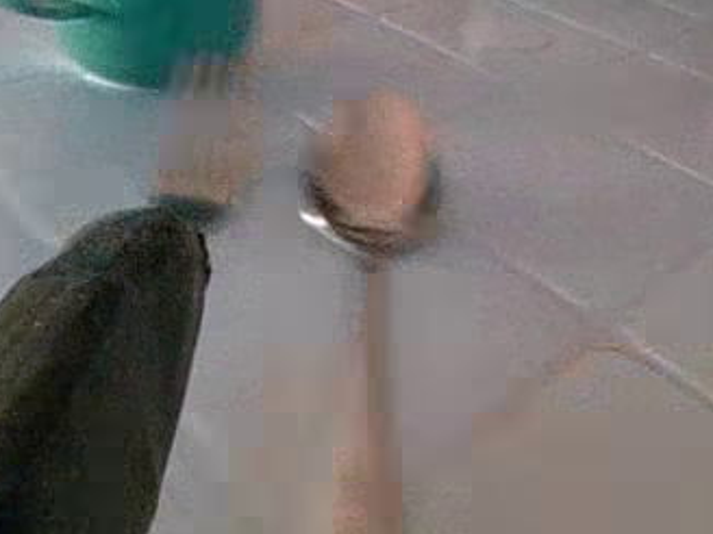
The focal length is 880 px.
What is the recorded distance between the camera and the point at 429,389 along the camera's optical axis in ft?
0.60

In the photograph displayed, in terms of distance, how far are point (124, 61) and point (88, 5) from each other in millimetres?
21

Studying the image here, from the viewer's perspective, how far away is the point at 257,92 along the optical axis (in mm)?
309

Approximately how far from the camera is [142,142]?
0.27m

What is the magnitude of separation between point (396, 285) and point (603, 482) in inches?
2.78

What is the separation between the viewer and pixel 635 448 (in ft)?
0.58

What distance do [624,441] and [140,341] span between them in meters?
0.13

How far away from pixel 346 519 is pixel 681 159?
207mm

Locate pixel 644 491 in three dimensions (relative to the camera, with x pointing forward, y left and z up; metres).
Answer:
(0.166, -0.055, -0.043)

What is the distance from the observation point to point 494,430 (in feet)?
0.58

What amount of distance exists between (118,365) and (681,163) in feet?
0.87

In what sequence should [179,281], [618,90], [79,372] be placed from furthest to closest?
[618,90], [179,281], [79,372]

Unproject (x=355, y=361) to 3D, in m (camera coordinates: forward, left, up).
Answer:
(0.189, 0.000, -0.020)

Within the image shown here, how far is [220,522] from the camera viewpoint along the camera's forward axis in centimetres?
15.0

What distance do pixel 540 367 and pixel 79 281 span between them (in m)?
0.14

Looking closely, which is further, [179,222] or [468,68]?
[468,68]

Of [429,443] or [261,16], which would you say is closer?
[429,443]

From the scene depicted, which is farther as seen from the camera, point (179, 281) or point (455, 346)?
point (455, 346)

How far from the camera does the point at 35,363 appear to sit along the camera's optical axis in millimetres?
68

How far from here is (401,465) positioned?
16.6cm

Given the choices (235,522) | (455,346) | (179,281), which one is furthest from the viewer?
(455,346)

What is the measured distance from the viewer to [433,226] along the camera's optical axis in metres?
0.24

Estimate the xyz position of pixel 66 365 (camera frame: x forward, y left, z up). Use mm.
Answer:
(69, 22, -7)
